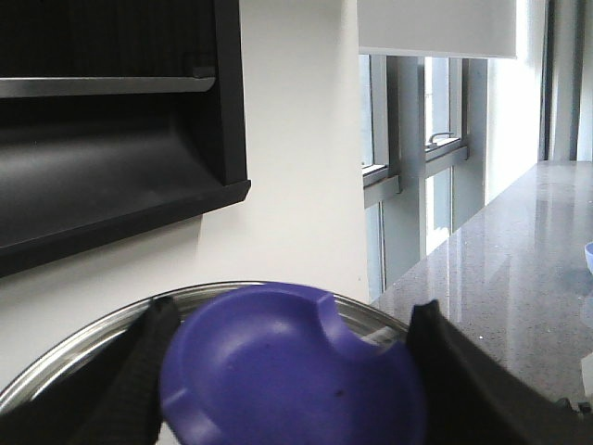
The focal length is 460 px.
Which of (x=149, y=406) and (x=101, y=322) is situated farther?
(x=101, y=322)

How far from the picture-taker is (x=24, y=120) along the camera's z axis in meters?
0.36

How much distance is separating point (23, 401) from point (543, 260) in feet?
3.74

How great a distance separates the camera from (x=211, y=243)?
0.56 m

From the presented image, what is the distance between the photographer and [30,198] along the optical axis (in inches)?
13.63

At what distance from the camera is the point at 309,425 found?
9.0 cm

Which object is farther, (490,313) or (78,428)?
(490,313)

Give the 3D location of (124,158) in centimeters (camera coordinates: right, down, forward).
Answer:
(-15.8, -4.1, 42.0)

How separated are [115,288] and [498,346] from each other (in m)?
0.60

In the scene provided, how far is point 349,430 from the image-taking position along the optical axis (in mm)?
89

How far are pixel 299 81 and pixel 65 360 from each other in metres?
0.56

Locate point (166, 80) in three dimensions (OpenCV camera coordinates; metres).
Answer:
(-0.117, -0.110, 0.409)

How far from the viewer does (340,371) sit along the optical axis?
0.10m

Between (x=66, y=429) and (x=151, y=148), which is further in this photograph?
(x=151, y=148)

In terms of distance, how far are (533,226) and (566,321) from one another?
610 mm

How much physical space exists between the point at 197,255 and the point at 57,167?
0.689 ft

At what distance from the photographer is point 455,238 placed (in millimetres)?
1304

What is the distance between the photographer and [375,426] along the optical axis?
0.09m

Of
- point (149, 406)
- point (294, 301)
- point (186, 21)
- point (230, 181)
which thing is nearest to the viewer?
point (149, 406)

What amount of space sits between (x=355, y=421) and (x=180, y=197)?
0.37m

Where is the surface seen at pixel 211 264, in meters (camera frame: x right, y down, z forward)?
(-0.106, 0.075, 0.565)

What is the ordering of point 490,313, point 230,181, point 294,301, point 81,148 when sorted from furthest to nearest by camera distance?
1. point 490,313
2. point 230,181
3. point 81,148
4. point 294,301

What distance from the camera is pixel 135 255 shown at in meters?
0.48
